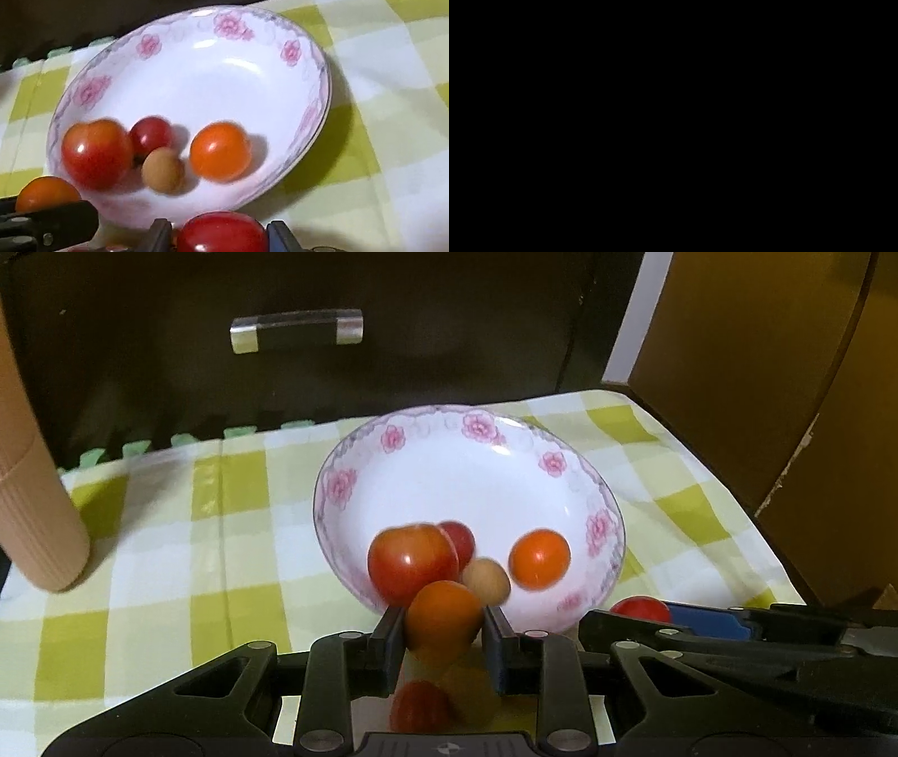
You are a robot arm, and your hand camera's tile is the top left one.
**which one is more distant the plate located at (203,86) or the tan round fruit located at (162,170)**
plate

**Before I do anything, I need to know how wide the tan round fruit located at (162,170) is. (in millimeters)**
25

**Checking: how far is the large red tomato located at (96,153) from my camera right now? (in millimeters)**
221

